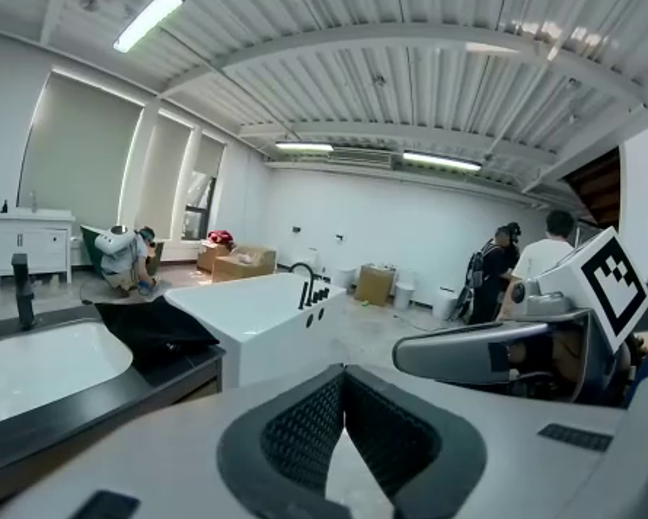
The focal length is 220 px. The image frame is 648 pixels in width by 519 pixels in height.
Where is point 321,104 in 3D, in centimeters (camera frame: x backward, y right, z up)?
(-287.4, -7.7, 229.9)

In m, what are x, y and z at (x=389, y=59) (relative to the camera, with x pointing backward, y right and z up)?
(-1.696, 0.616, 2.027)

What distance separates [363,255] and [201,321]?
392.3 centimetres

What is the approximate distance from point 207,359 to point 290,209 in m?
5.073

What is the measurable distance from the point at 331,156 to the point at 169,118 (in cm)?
316.5

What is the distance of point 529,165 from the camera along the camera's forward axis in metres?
2.563

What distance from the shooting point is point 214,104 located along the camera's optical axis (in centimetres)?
323.2

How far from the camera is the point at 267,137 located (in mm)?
4362

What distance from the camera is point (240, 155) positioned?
4.659 m

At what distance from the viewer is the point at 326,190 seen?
496.6 centimetres

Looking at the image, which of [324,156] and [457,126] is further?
[324,156]

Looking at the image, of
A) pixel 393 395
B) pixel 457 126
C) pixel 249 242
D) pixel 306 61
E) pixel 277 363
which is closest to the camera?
pixel 393 395

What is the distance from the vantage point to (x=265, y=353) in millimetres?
1142

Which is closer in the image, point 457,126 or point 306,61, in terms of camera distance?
point 306,61

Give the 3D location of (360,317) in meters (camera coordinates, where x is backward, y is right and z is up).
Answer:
(-3.248, 0.547, -0.880)

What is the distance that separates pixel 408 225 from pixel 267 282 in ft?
11.002

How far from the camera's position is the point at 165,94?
8.200 feet

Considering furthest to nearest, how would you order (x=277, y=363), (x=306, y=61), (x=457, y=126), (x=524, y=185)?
(x=524, y=185), (x=457, y=126), (x=306, y=61), (x=277, y=363)

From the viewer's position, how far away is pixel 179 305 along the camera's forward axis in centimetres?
115.4

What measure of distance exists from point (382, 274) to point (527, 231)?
319.4 centimetres

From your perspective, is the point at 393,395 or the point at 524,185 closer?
the point at 393,395

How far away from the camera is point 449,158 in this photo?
2854 millimetres

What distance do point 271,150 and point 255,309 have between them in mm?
4787
